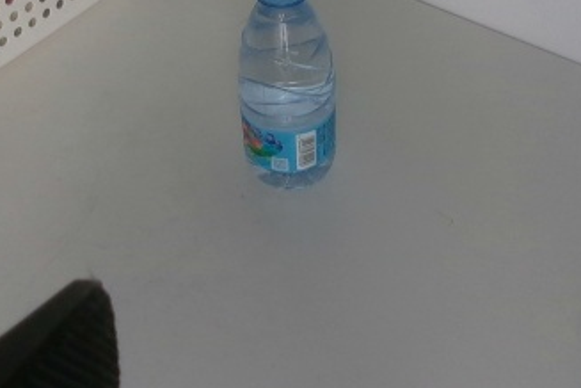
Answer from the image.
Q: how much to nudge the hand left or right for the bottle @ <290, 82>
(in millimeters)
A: Looks like 25 millimeters to the left.
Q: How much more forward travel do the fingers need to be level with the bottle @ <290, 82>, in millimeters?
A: 358 millimeters more.
